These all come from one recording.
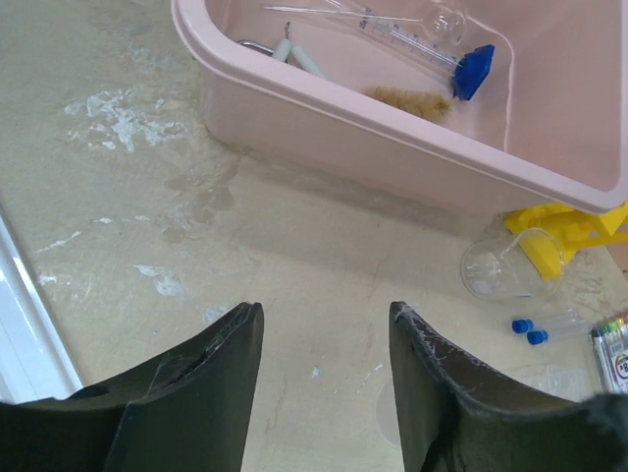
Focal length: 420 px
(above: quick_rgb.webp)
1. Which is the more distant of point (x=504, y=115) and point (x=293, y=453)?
Point (x=504, y=115) is further.
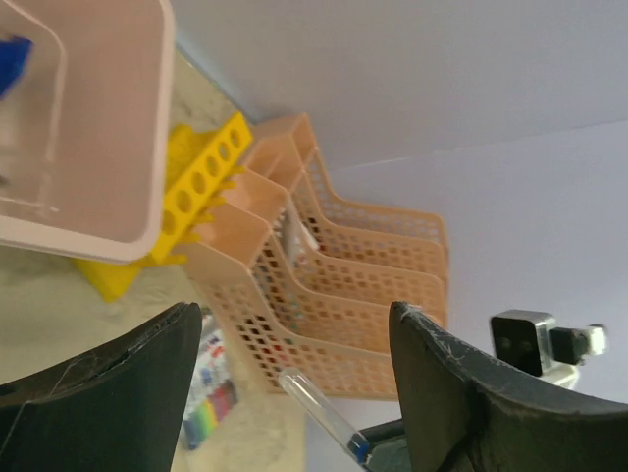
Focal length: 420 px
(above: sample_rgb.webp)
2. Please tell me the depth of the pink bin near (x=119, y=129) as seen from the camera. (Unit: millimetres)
Roughly 309 millimetres from the viewpoint.
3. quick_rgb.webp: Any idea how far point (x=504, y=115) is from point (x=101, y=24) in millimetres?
335 millimetres
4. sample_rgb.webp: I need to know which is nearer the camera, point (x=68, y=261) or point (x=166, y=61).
The nearer one is point (x=166, y=61).
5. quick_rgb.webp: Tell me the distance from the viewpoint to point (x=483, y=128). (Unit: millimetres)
It's roughly 393 millimetres from the lens.
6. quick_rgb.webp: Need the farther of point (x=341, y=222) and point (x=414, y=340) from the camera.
Farther: point (x=341, y=222)
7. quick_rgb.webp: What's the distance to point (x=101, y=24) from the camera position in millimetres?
It's about 313 millimetres away.
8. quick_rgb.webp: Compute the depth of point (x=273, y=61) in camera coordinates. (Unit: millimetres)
Point (x=273, y=61) sits about 191 millimetres away.
